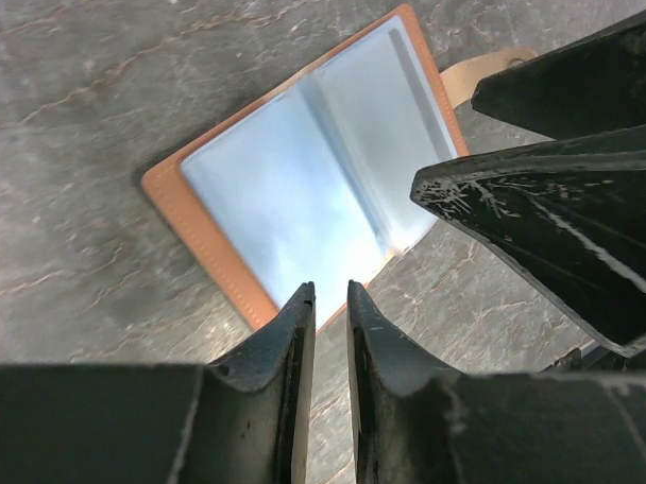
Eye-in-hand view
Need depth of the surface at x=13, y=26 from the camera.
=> around 0.131 metres
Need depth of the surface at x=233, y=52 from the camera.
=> around 0.168 metres
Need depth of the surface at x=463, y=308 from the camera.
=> around 0.267 metres
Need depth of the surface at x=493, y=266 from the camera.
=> around 0.278 metres
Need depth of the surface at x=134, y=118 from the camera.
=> around 0.152 metres
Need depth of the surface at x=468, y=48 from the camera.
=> around 0.239 metres
